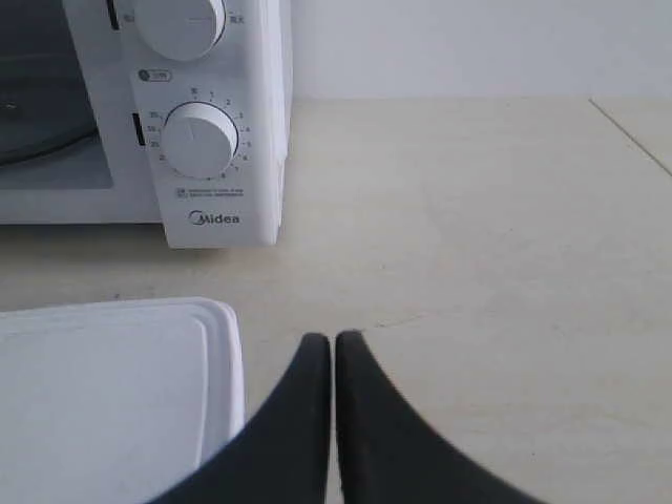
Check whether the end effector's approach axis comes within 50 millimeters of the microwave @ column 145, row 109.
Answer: nope
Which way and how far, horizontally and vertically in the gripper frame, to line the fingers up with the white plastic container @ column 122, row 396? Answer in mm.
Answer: The gripper should go 124 millimeters to the left and 125 millimeters down.
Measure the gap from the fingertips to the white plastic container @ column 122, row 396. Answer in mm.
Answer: It's 234 millimeters.
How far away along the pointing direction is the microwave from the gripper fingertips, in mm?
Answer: Roughly 223 millimeters.
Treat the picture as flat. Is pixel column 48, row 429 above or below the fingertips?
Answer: Pixel column 48, row 429 appears below the fingertips in the picture.
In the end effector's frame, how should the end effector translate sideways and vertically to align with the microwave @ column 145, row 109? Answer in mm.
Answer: The sideways and vertical offset from the gripper's axis to the microwave @ column 145, row 109 is 114 millimeters to the left and 31 millimeters up.
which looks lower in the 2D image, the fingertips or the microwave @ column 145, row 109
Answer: In the 2D image, the fingertips appear lower than the microwave @ column 145, row 109.
